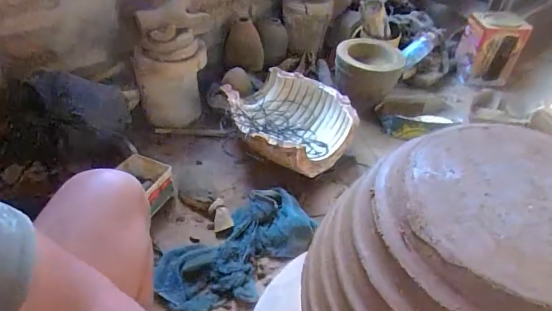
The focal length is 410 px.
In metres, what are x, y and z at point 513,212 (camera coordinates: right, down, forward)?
(0.160, 0.039, 0.280)

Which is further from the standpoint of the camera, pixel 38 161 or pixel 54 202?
pixel 38 161

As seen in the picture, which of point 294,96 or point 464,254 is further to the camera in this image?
point 294,96

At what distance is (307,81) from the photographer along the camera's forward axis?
121.1cm

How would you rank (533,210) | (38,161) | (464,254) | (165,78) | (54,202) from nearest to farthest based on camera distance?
(464,254) < (533,210) < (54,202) < (38,161) < (165,78)

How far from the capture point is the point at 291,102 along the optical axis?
48.25 inches

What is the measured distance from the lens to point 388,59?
1258mm

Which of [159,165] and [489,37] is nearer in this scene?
[159,165]

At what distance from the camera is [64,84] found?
1.034m

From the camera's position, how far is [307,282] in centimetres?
37.8

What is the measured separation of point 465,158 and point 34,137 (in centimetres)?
101.1

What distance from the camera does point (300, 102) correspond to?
4.019ft

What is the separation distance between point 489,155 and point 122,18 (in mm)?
1041

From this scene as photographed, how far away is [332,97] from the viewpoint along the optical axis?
3.843ft

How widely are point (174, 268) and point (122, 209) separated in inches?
15.12

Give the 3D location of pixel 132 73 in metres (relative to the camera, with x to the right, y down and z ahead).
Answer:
(-0.410, -0.234, 1.157)

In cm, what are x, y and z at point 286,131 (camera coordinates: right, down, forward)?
(3.1, -7.1, 121.2)

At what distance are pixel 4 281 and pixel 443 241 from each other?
0.930 ft

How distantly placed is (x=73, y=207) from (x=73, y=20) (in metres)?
0.779

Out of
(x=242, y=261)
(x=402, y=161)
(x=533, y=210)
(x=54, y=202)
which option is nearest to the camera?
(x=533, y=210)

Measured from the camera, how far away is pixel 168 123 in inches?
47.63

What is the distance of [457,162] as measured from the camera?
31.4cm

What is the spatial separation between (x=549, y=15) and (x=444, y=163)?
1988 millimetres
